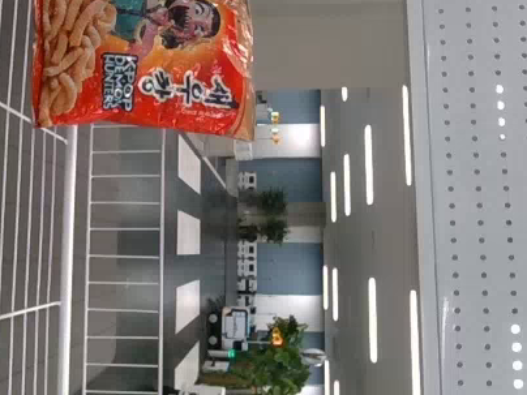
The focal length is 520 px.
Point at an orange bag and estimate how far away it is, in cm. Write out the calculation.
Position in the image: (141, 48)
Opposite edges: (36, 31), (250, 44)
Size in pixels = sqrt((250 - 36)^2 + (44 - 31)^2) = 214 px
Actual size ≈ 19.8 cm
Depth = focal length * actual size / size in pixels = 520 * 19.8 / 214 = 48.1 cm
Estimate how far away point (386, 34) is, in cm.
178.3
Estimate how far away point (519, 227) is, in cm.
46.8
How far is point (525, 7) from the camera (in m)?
0.49
